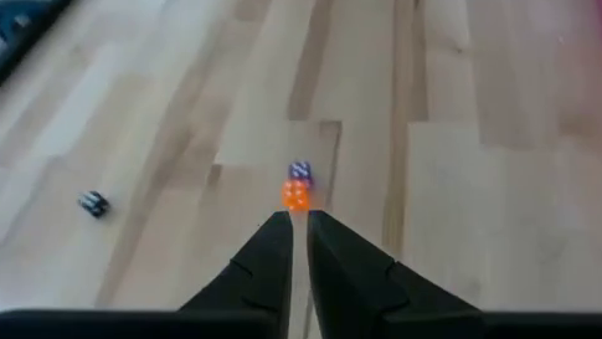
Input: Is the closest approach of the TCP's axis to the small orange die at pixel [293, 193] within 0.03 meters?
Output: no
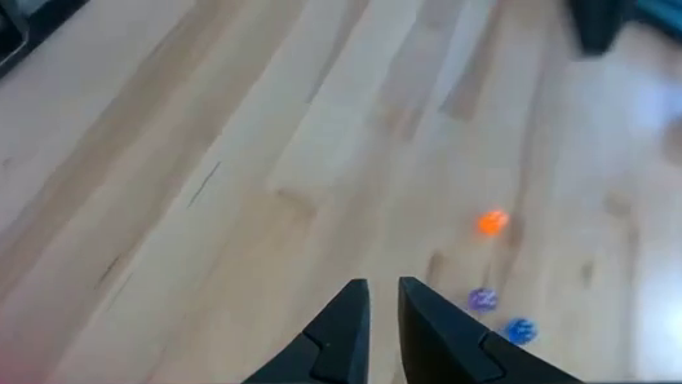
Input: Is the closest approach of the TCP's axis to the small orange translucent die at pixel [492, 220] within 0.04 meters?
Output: no
